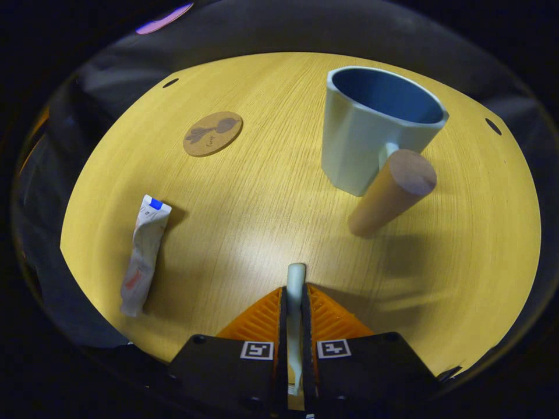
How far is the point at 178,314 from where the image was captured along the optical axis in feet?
0.471

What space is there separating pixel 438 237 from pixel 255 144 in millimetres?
223

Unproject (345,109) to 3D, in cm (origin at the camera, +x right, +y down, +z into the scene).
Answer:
(3.4, -6.1, 8.2)

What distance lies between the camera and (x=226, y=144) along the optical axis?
19.8 centimetres

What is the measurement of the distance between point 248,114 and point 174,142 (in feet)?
0.377

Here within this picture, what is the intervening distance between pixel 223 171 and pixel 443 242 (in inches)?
9.59

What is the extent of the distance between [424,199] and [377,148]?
110 millimetres

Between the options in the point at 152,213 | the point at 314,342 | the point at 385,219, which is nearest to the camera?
the point at 314,342

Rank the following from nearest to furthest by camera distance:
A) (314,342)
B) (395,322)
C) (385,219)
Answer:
(314,342), (385,219), (395,322)

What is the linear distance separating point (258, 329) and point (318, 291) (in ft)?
0.193

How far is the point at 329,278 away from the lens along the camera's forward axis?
139 mm

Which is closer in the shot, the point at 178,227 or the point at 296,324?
the point at 296,324

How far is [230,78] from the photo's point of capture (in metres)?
0.276

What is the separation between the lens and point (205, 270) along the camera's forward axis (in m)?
0.156

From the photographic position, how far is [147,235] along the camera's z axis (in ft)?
0.507

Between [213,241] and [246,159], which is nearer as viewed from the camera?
[213,241]

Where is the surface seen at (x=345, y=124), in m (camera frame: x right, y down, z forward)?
(0.037, -0.056, 0.092)

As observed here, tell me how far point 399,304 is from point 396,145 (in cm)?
14.7

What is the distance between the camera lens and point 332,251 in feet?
0.480

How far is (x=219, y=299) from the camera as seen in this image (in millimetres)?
145

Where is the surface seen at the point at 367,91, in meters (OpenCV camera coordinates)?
(0.069, -0.112, 0.112)

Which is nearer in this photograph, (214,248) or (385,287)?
(385,287)

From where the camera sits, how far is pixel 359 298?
0.128 meters
